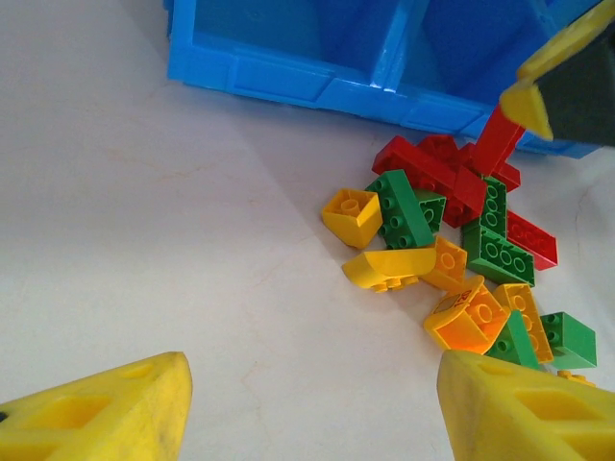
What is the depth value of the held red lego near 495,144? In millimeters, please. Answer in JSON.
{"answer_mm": 273}

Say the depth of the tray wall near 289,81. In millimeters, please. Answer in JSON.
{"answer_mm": 268}

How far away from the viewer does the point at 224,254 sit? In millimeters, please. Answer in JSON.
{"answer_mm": 244}

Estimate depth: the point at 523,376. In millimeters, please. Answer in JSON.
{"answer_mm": 74}

